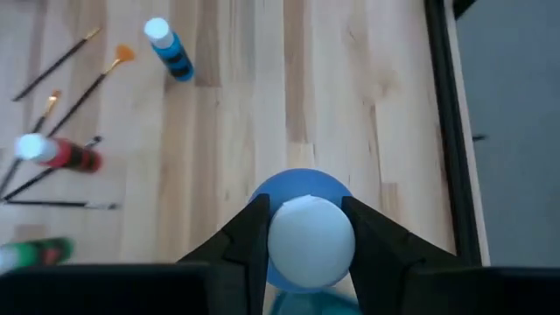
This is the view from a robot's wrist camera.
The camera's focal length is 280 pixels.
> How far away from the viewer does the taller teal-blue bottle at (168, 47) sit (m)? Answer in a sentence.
The taller teal-blue bottle at (168, 47) lies at roughly 0.332 meters from the camera.
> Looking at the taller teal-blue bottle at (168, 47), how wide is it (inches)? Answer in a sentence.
From the image, the width of the taller teal-blue bottle at (168, 47) is estimated at 1.2 inches.
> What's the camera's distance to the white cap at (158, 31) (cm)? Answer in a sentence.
The distance from the camera to the white cap at (158, 31) is 31.4 centimeters.
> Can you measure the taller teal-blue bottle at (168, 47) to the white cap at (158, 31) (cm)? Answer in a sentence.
The real-world distance between the taller teal-blue bottle at (168, 47) and the white cap at (158, 31) is approximately 2.2 centimeters.
